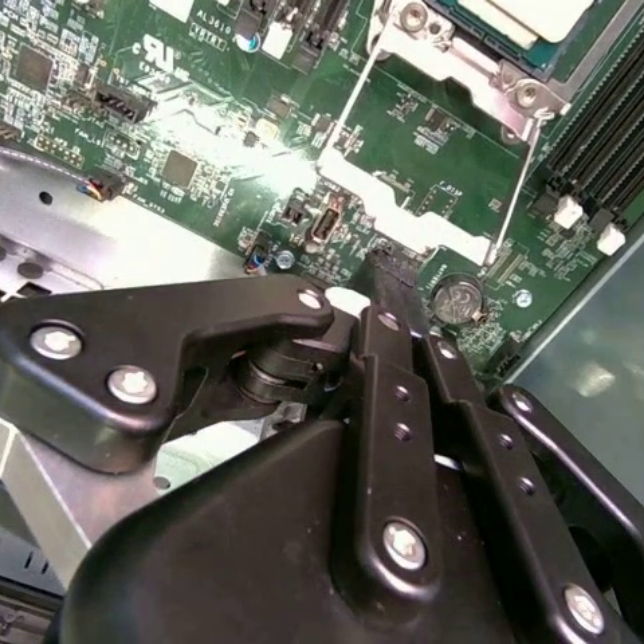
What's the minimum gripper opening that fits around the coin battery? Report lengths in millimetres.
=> 21 millimeters
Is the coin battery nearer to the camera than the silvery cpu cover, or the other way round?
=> the silvery cpu cover
